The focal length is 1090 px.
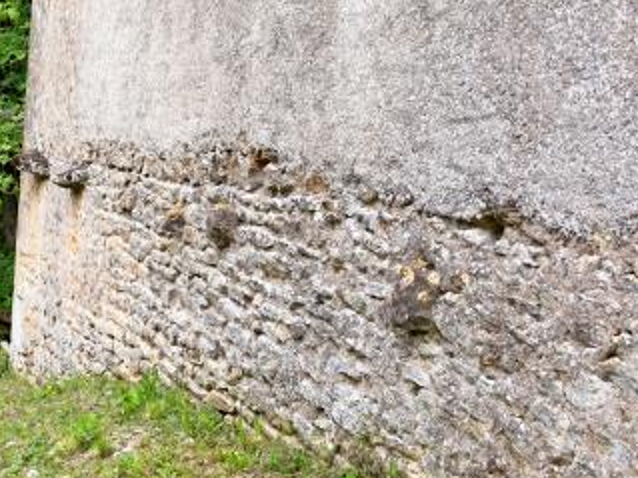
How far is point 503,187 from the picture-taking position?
4010 millimetres

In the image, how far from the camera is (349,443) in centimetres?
494

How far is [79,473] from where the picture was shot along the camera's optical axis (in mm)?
5934

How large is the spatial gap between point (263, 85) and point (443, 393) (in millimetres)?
2121

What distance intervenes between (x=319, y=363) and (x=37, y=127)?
5.92 meters

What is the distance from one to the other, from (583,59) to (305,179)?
6.41 ft

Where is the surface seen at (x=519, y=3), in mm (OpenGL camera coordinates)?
(696, 831, -3919)

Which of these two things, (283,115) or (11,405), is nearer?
(283,115)

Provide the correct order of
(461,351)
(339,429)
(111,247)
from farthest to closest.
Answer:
(111,247) → (339,429) → (461,351)

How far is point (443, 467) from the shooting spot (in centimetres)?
434

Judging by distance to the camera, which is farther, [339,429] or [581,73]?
[339,429]

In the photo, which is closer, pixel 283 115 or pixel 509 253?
pixel 509 253

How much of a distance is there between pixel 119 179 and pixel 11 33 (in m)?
5.16

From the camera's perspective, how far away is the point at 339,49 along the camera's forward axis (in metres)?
5.03

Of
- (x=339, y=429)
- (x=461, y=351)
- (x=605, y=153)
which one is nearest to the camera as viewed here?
(x=605, y=153)

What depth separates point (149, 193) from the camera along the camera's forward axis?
7282 millimetres

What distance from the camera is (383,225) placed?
472cm

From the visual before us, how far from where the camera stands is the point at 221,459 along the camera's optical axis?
551 cm

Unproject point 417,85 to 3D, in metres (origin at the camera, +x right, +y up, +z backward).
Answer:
(0.39, 0.63, -4.49)

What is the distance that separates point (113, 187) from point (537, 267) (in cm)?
473

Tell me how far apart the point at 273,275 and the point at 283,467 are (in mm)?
972

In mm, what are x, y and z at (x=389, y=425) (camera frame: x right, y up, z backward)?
(283, -772, -4682)

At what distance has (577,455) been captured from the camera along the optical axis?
3.70 meters
